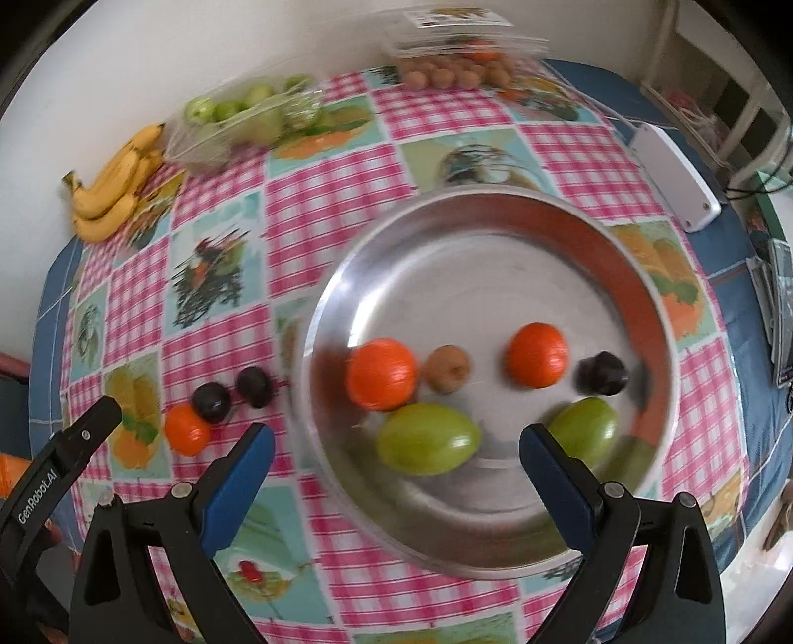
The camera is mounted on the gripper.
In this image, the depth of the brown fruit is roughly 0.16 m.
The distance from the tablecloth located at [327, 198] to the brown fruit located at [447, 369] is 0.17 m.
To grasp the brown fruit, the gripper must open about 0.03 m.
In the depth comparison of the plum and the tablecloth, the closer one is the plum.
